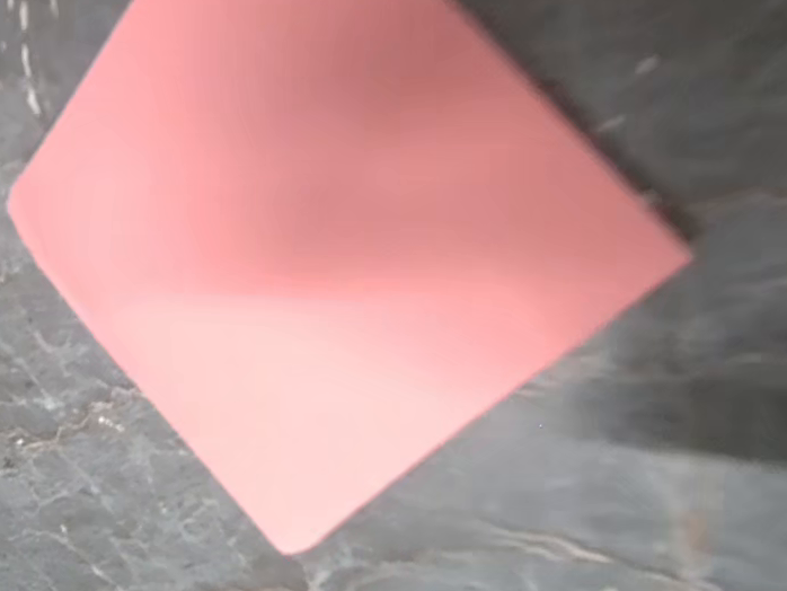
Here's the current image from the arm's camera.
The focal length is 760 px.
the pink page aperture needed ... 80 millimeters
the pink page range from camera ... 114 millimeters
